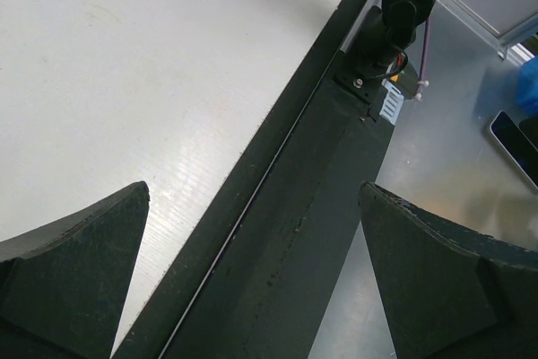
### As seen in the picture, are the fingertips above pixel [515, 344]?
yes

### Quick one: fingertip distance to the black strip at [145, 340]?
roughly 9.4in

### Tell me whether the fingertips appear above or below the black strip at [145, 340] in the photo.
above

